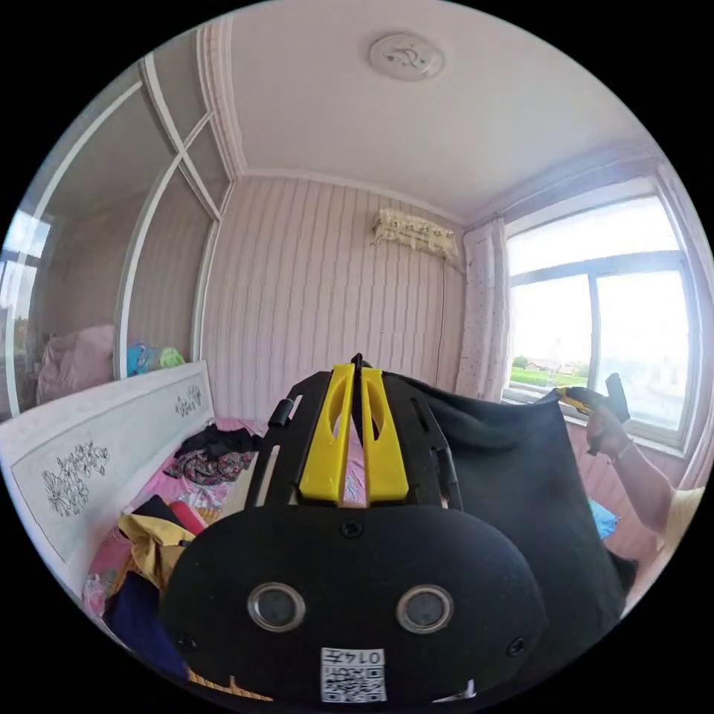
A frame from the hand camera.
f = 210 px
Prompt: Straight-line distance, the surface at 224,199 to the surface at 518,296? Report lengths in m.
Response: Straight line: 3.124 m.

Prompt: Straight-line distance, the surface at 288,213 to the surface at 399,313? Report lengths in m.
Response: Straight line: 1.461 m.

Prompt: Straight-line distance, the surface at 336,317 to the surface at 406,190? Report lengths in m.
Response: Straight line: 1.597 m.

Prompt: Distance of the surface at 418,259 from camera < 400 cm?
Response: Yes.

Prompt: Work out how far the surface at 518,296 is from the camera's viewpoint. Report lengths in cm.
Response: Roughly 182.4 cm.

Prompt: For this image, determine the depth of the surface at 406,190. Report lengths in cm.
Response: The surface at 406,190 sits about 173.9 cm away.

